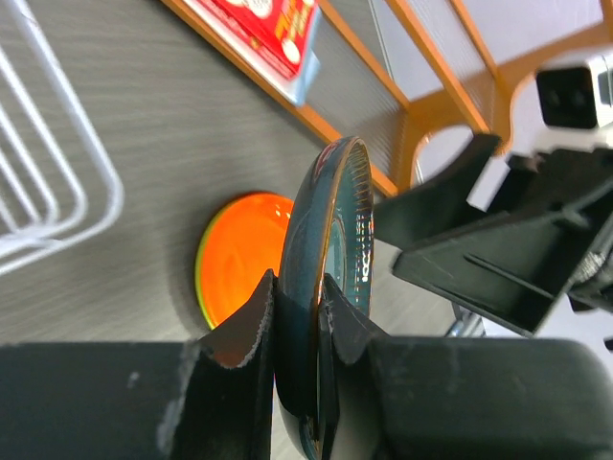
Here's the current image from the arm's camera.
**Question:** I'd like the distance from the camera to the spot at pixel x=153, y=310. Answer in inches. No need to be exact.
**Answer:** 11 inches

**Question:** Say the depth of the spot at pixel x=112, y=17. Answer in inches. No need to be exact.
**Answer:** 12 inches

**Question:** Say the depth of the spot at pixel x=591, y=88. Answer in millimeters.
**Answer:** 212 millimeters

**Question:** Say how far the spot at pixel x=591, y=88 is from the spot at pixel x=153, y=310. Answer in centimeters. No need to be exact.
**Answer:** 33 centimeters

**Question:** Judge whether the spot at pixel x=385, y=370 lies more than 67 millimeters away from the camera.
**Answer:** nope

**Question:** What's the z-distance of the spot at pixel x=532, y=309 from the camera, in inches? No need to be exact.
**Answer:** 7 inches

